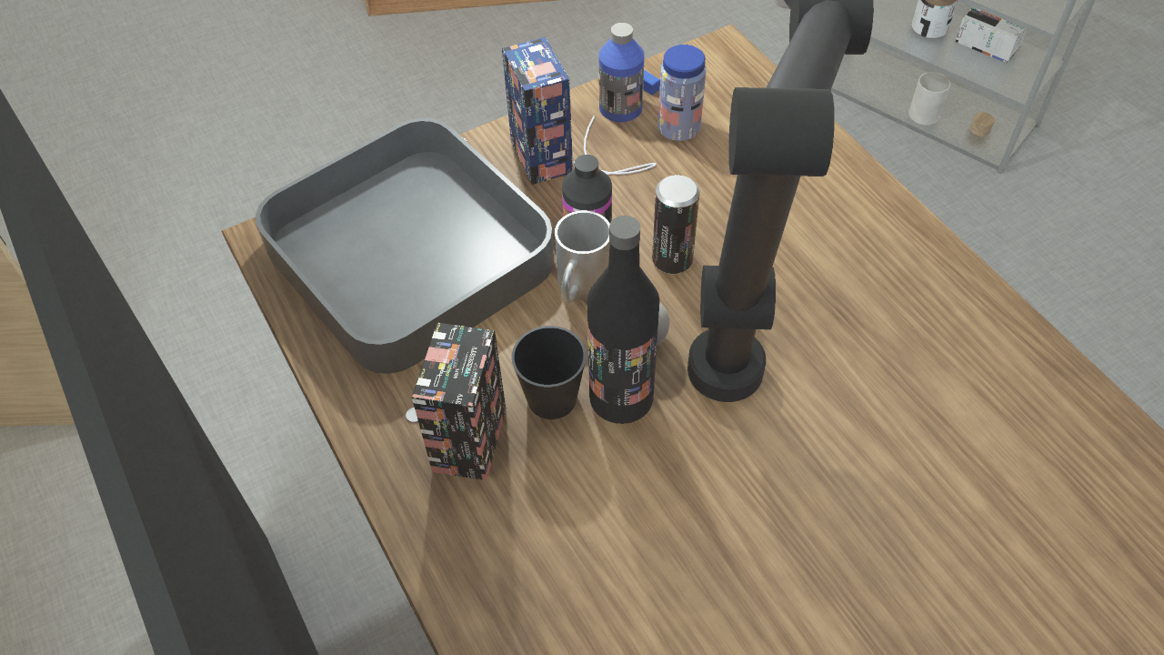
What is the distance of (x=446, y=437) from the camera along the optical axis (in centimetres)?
113.4

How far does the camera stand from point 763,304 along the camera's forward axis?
1129mm

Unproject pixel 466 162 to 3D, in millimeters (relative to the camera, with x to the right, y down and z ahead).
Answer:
(-158, -227, 1460)

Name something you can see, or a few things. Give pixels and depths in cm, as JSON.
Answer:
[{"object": "mug", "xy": [577, 264], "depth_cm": 129.4}]

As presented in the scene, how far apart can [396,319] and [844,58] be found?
1.893 m

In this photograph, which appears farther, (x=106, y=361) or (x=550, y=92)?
(x=550, y=92)

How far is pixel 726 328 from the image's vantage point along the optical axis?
1.170 m

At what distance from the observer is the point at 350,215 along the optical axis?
1.440 metres

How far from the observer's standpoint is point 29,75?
2.864 m

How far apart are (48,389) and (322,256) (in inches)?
40.25

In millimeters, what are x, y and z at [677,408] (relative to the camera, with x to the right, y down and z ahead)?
(113, 95, 1252)

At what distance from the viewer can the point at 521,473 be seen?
1.204 m

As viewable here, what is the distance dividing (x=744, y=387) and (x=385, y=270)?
490mm

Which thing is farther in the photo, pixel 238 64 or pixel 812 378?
pixel 238 64

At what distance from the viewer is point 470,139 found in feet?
5.008

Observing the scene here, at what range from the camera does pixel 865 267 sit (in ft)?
4.505

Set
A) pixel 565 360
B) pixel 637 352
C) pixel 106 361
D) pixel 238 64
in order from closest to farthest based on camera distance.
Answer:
1. pixel 106 361
2. pixel 637 352
3. pixel 565 360
4. pixel 238 64

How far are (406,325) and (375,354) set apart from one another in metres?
0.083
